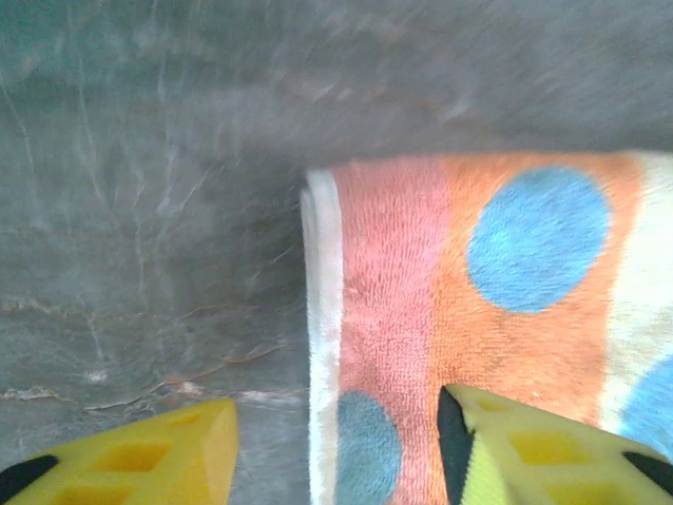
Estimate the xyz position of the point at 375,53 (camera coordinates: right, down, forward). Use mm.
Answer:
(11, -60, 124)

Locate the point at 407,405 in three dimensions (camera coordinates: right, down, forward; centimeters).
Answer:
(2.1, 4.6, 12.3)

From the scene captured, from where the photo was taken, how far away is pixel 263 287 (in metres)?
0.13

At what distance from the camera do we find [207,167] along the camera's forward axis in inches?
4.72

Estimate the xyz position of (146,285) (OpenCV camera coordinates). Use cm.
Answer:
(-5.6, 1.0, 12.2)

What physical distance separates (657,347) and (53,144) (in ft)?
0.63

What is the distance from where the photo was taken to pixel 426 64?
127mm

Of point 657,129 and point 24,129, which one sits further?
point 657,129

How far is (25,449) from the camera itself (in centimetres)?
12.2

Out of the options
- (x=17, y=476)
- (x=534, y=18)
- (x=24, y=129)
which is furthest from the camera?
(x=534, y=18)

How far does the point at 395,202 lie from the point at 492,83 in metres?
0.06

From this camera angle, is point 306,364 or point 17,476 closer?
point 17,476

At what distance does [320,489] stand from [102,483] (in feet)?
0.32

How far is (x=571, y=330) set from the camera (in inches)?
5.08

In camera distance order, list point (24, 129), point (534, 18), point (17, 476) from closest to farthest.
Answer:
1. point (17, 476)
2. point (24, 129)
3. point (534, 18)

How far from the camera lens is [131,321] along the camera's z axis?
12.2 cm

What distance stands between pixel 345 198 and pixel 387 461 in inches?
3.18

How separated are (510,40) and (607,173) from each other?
5.1cm

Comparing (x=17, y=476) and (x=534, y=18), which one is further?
(x=534, y=18)

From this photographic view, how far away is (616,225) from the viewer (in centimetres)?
12.2

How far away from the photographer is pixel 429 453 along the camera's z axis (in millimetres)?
127

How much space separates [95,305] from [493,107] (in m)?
0.14

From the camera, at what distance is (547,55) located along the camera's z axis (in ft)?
0.44
